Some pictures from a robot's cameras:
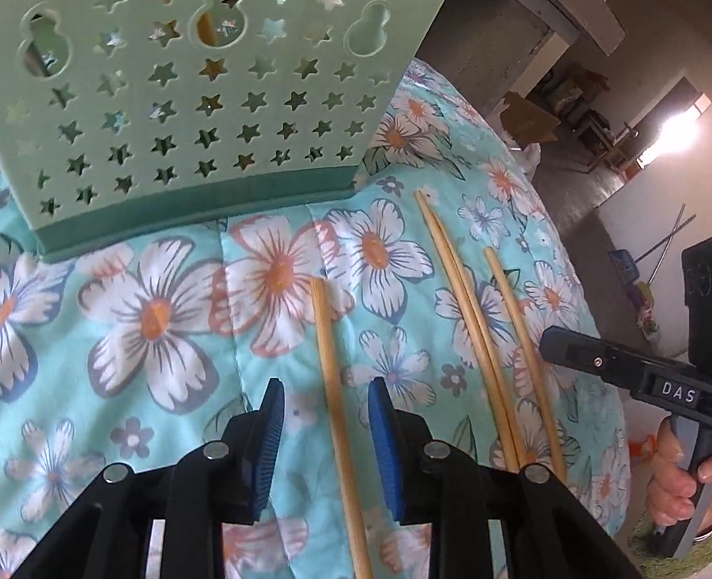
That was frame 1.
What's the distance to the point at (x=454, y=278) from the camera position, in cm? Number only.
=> 19.2
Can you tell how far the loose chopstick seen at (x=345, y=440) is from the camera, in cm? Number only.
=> 13.3
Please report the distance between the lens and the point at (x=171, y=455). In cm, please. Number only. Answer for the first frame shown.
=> 10.4
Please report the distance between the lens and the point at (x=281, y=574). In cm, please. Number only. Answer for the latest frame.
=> 9.7
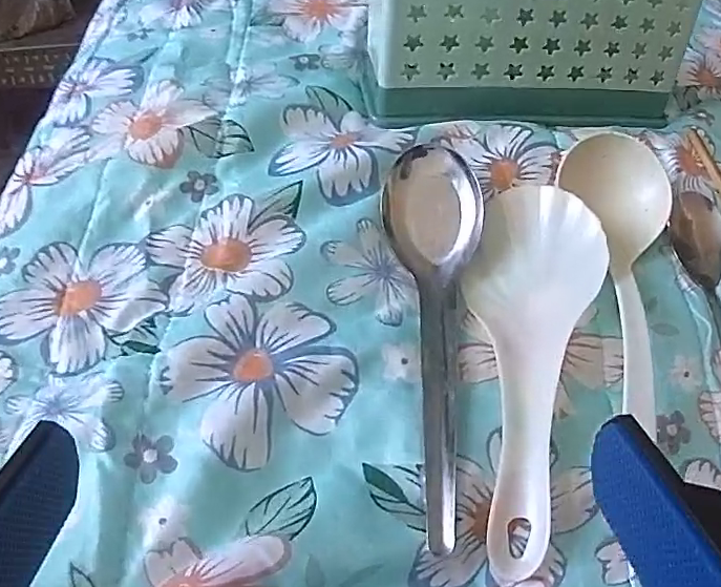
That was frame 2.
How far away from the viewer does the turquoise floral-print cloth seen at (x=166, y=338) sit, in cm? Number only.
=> 23.2
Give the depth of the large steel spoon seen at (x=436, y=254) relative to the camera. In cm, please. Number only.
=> 27.2
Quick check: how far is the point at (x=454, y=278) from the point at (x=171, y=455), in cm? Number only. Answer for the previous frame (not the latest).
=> 17.1
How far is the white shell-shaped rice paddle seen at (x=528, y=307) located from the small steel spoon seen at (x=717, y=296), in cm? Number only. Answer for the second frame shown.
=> 9.8
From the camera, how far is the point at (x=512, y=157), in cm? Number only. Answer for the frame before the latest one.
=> 33.1
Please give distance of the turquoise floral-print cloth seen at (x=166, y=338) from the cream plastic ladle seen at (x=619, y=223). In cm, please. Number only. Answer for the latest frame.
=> 20.7
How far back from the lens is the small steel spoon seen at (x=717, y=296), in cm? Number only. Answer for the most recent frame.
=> 26.8
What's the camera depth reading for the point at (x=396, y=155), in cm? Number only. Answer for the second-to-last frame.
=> 22.6
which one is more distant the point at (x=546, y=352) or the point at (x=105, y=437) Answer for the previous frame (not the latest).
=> point at (x=546, y=352)
